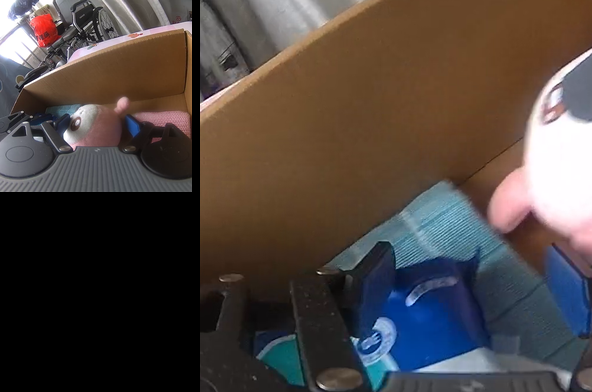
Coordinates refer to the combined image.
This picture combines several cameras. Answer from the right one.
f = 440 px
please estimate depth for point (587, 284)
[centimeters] Maybe 9.8 centimeters.
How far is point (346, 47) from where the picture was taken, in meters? Around 0.174 meters.
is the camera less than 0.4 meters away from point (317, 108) Yes
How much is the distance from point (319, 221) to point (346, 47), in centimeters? Around 8.4 centimeters, point to point.
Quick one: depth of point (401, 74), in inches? It's roughly 7.5 inches from the lens.
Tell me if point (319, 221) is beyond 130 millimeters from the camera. Yes
